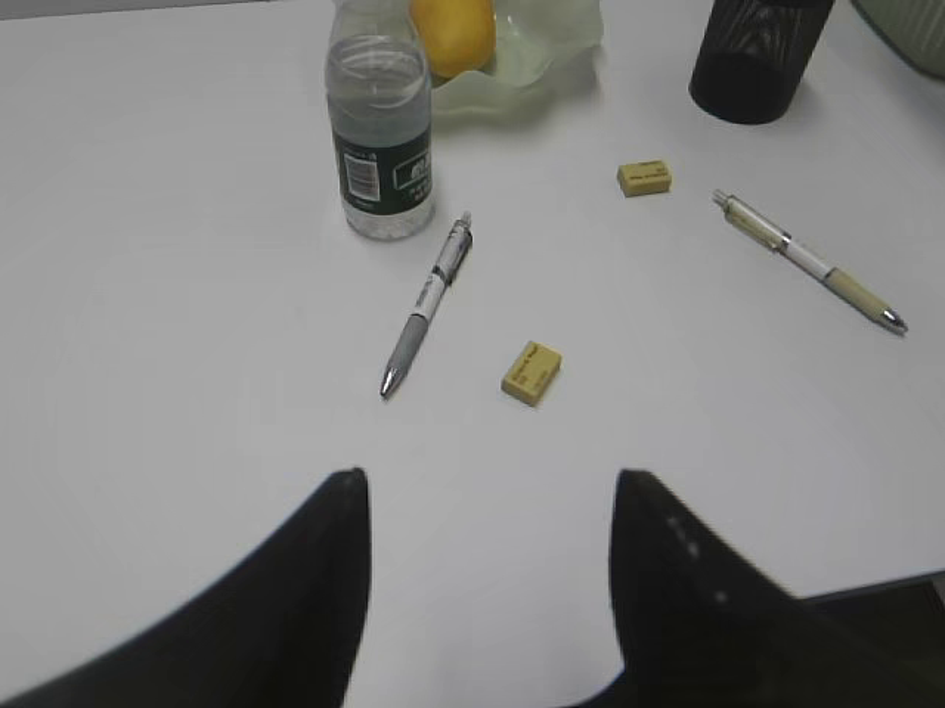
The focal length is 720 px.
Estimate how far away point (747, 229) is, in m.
0.48
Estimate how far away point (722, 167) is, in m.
0.53
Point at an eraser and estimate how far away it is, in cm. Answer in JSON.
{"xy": [532, 373], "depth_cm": 40.1}
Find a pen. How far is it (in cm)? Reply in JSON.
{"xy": [424, 307], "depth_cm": 42.9}
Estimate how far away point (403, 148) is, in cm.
41.7
